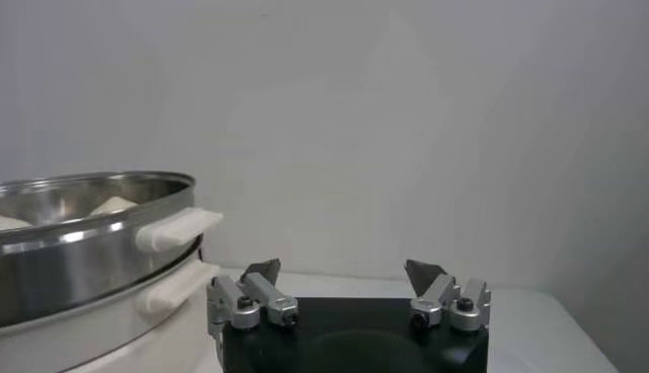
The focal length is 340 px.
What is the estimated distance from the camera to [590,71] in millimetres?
473

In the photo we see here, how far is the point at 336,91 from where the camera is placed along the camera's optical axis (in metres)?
0.558

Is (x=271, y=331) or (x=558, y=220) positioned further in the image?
(x=558, y=220)

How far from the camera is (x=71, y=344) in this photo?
279mm

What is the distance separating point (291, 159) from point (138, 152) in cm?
32.4

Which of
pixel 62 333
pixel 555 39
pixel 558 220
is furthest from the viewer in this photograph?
pixel 558 220

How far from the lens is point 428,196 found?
1.842 feet

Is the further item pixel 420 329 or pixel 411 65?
pixel 411 65

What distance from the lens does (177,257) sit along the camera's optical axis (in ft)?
1.167

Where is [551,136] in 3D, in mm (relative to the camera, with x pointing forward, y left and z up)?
(502, -335, 81)

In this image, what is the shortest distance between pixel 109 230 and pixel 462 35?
0.515 m

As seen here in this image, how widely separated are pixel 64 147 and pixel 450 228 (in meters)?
0.795

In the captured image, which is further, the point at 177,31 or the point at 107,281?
the point at 177,31

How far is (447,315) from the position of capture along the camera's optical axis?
0.518 feet

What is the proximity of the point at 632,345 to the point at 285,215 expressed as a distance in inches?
24.34

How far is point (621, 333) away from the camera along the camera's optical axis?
54.7cm

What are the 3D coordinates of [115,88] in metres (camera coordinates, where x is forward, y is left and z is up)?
(0.648, 0.414, 0.198)

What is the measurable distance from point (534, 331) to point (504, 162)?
246 mm

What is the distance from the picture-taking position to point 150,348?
32.9cm

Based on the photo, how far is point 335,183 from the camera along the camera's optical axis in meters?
0.592

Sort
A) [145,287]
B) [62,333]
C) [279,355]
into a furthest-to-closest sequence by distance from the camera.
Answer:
[145,287] → [62,333] → [279,355]

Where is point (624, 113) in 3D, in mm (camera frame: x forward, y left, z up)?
(475, -422, 110)

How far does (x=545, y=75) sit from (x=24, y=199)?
0.748 meters
